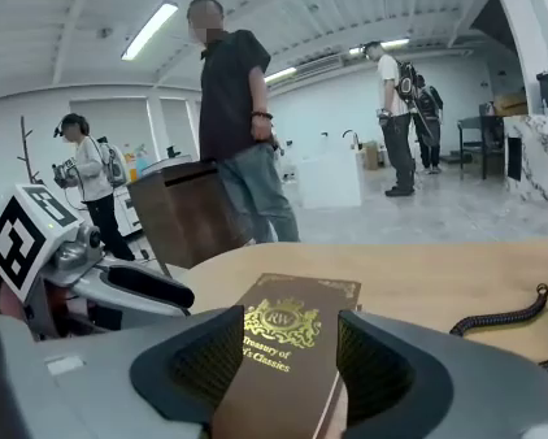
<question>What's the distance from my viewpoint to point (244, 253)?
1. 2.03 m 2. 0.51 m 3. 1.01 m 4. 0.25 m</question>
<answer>2. 0.51 m</answer>
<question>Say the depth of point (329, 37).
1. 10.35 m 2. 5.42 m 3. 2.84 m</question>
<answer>3. 2.84 m</answer>
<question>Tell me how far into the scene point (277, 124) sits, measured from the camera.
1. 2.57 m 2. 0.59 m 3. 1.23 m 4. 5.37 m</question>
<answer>4. 5.37 m</answer>
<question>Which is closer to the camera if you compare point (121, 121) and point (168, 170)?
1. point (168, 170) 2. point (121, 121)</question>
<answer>1. point (168, 170)</answer>
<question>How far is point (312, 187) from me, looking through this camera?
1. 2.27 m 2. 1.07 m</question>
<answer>1. 2.27 m</answer>
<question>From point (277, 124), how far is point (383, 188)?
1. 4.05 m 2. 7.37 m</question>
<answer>1. 4.05 m</answer>
